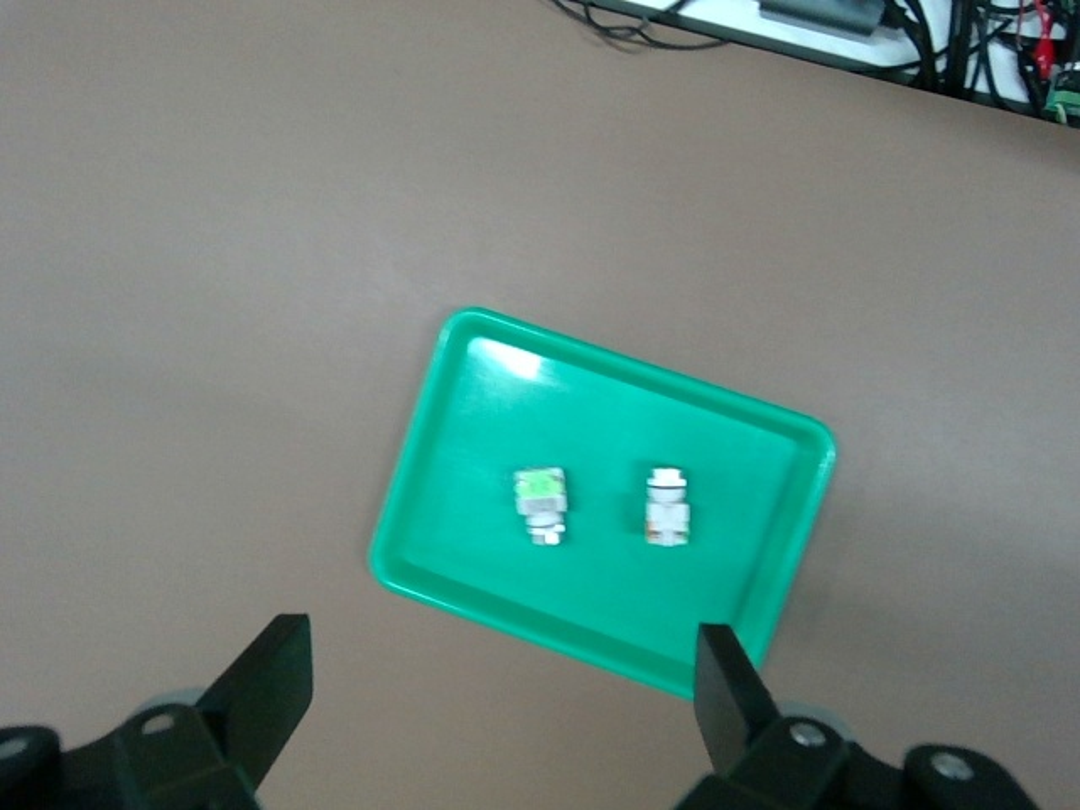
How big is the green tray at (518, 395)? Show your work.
Real size ≈ 33.9 cm
Opposite edges: (405, 443), (793, 572)
Apparent size = √((793 − 405)² + (572 − 443)²) = 409 px
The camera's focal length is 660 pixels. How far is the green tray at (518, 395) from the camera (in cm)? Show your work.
Distance = focal length × real size / apparent size = 660 × 33.9 / 409 = 54.7 cm
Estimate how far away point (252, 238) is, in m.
0.58
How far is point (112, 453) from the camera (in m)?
0.59
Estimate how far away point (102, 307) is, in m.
0.59
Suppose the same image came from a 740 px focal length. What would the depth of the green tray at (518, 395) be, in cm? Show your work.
Distance = focal length × real size / apparent size = 740 × 33.9 / 409 = 61.3 cm
